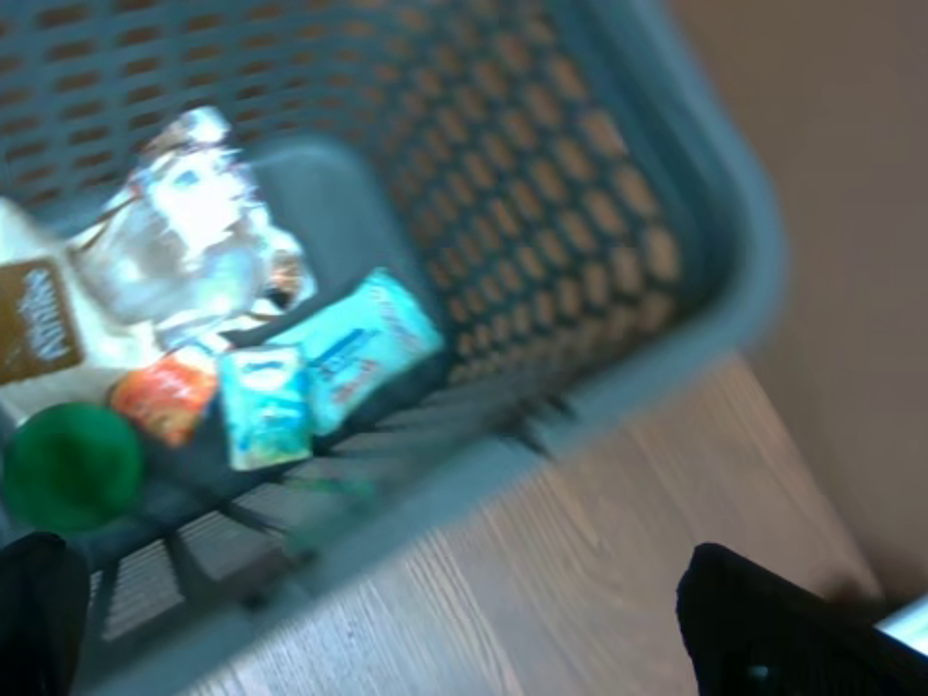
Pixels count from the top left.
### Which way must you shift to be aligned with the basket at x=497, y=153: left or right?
right

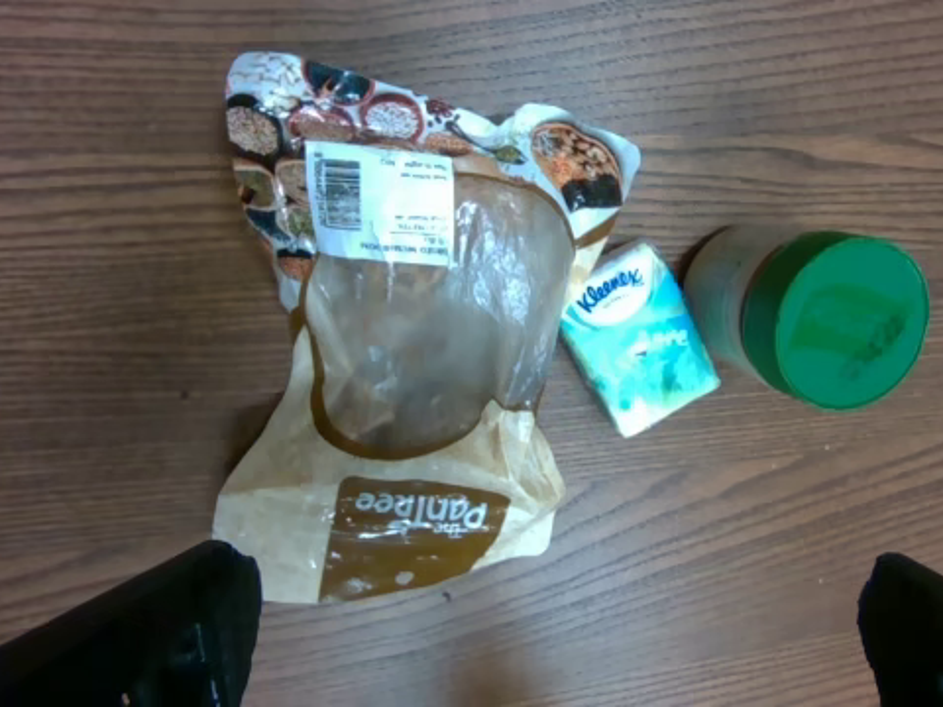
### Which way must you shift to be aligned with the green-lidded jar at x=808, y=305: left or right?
right

